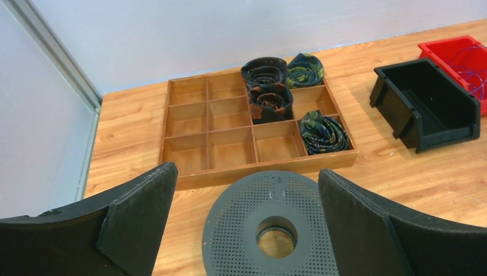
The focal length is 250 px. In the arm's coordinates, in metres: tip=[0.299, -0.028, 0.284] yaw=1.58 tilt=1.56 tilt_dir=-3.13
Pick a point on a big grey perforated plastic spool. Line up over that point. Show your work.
Big grey perforated plastic spool: pixel (276, 194)
Going straight down, the gripper lands at: (263, 260)
Gap right in the picture ≈ 0.021 m
Gap up in the picture ≈ 0.090 m
Picture right, in the arm's axes = (cos(yaw), sin(yaw)) = (cos(1.58), sin(1.58)) = (-0.009, 1.000)
Picture up, in the arm's axes = (-sin(yaw), cos(yaw)) = (-1.000, -0.009)
Move = gap right × picture right + gap up × picture up = 0.021 × (-0.009, 1.000) + 0.090 × (-1.000, -0.009) = (-0.090, 0.020) m
New position = tip + move = (0.299, -0.028) + (-0.090, 0.020) = (0.209, -0.008) m
Distance to move = √((-0.090)² + 0.020²) = 0.092 m
Lined up already (within 0.02 m)? 0.092 ≥ 0.02, so no
